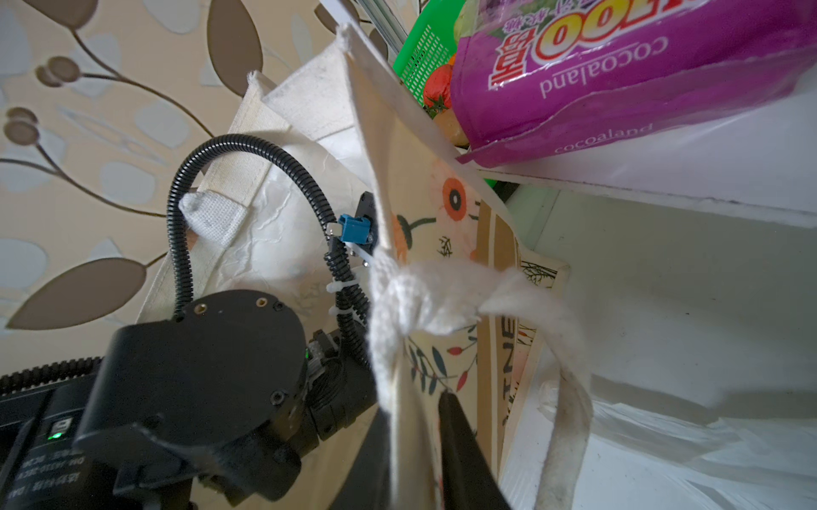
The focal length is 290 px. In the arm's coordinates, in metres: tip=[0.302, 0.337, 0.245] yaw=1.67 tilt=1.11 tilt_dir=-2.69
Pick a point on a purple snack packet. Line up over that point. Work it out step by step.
Purple snack packet: pixel (574, 77)
Where the gripper would land: (562, 419)
Offset right in the picture ≈ 0.076 m
Offset up in the picture ≈ 0.114 m
Picture right, in the arm's axes = (cos(yaw), sin(yaw)) = (cos(1.67), sin(1.67)) = (-0.099, 0.995)
Picture up, in the arm's axes = (-sin(yaw), cos(yaw)) = (-0.995, -0.099)
Move = offset right × picture right + offset up × picture up = 0.076 × (-0.099, 0.995) + 0.114 × (-0.995, -0.099) = (-0.121, 0.064) m
New position = tip + move = (0.302, 0.337) + (-0.121, 0.064) = (0.181, 0.401) m
Distance to move = √((-0.121)² + 0.064²) = 0.137 m
Lined up before moving (within 0.02 m)? 0.137 ≥ 0.02, so no
